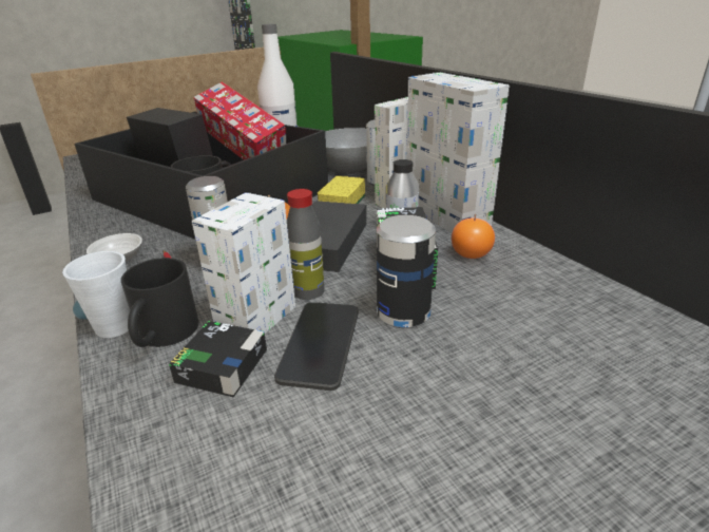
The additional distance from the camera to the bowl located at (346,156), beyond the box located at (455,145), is 274 mm.
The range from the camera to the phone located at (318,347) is 543 mm.
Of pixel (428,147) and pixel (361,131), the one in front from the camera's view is pixel (428,147).
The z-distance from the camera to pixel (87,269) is 579 mm.
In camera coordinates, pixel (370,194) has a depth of 956 mm.
